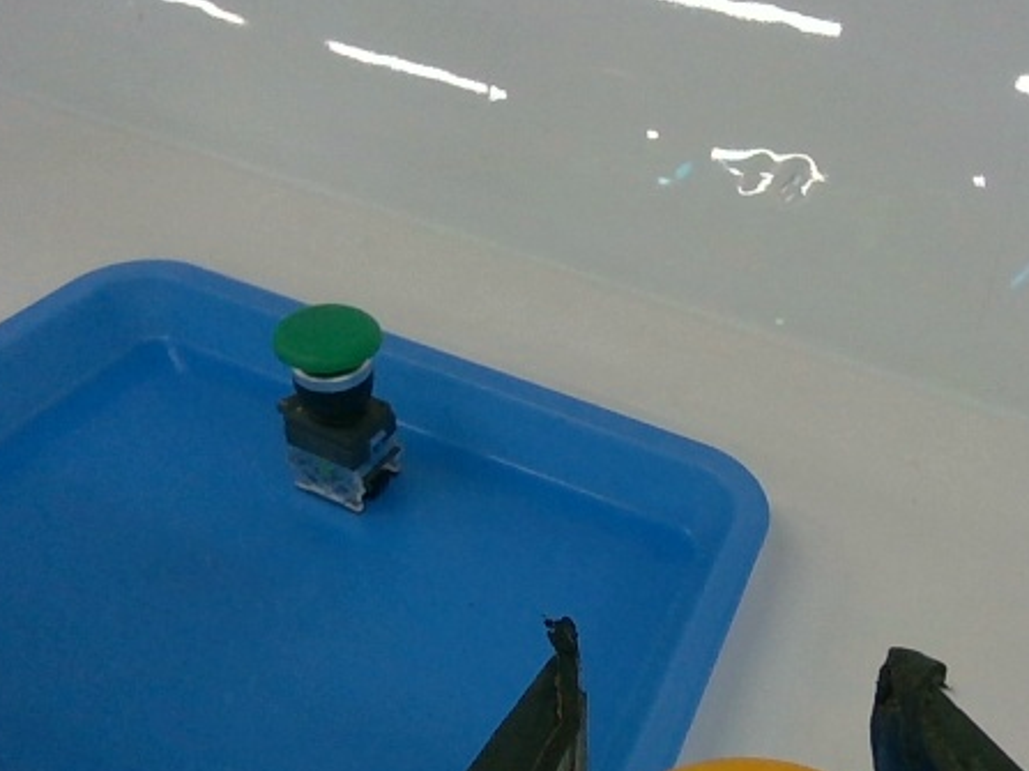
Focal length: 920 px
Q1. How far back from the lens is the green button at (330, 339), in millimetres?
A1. approximately 326 mm

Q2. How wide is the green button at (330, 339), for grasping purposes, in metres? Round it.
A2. approximately 0.04 m

